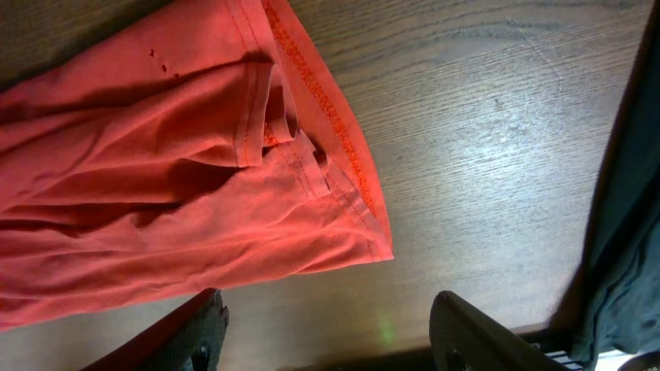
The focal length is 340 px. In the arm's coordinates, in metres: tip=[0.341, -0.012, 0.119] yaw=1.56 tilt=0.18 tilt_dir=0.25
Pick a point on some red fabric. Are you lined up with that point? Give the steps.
Red fabric: at (175, 195)
Going straight down, the gripper lands at: (318, 123)
Offset right in the picture ≈ -0.089 m
Offset up in the picture ≈ -0.040 m
Picture right, in the arm's axes = (cos(yaw), sin(yaw)) = (cos(1.56), sin(1.56)) = (0.011, 1.000)
Picture up, in the arm's axes = (-sin(yaw), cos(yaw)) = (-1.000, 0.011)
Move = offset right · picture right + offset up · picture up = -0.089 · (0.011, 1.000) + (-0.040) · (-1.000, 0.011) = (0.039, -0.089) m
Target = tip + move = (0.341, -0.012) + (0.039, -0.089) = (0.380, -0.101) m
Distance to move = √(0.039² + (-0.089)²) = 0.097 m
Lined up (within 0.02 m)? 0.097 ≥ 0.02, so no
